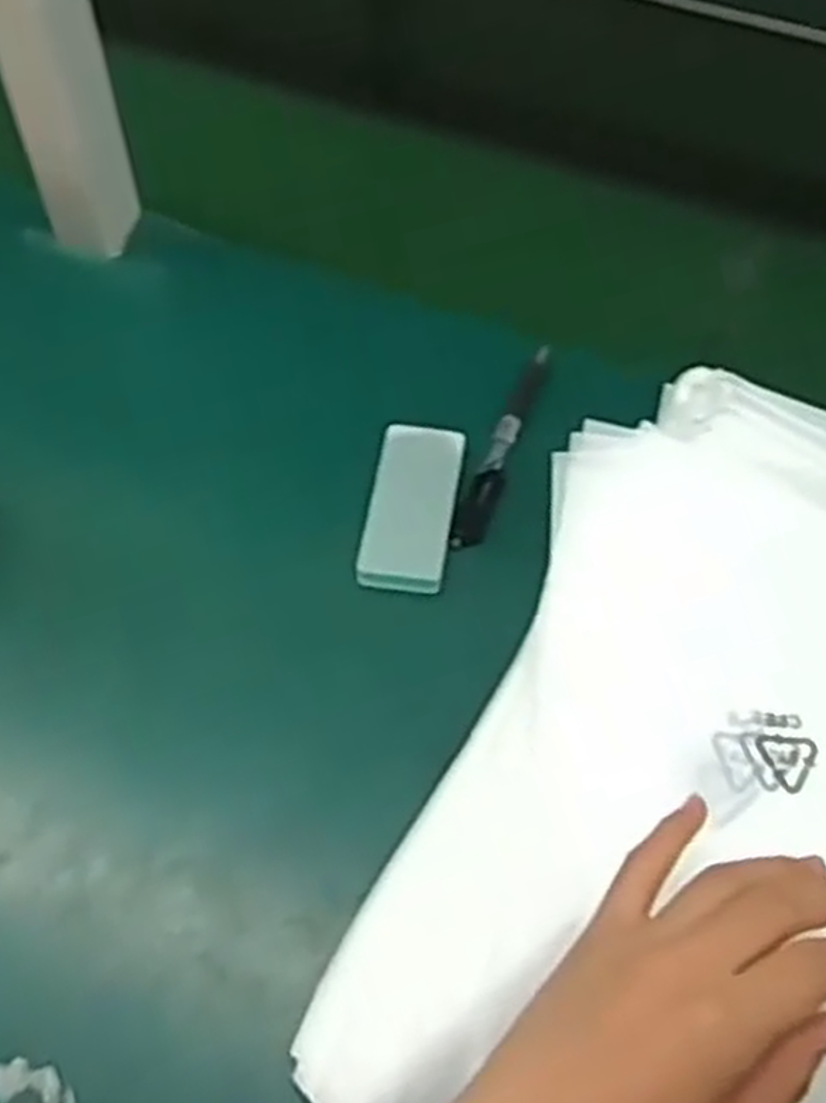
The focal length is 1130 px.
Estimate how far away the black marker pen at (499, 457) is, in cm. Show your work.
Edge pixels: (540, 348), (459, 550)
Actual span across the view ≈ 12.0 cm
Apparent span = √((540 - 459)² + (550 - 348)²) = 218 px
Depth = focal length · actual span / apparent span = 1130 · 12.0 / 218 = 62.2 cm
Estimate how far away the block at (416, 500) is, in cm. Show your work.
Edge pixels: (429, 427), (396, 593)
Actual span across the view ≈ 8.7 cm
Apparent span = √((429 - 396)² + (593 - 427)²) = 169 px
Depth = focal length · actual span / apparent span = 1130 · 8.7 / 169 = 58.2 cm
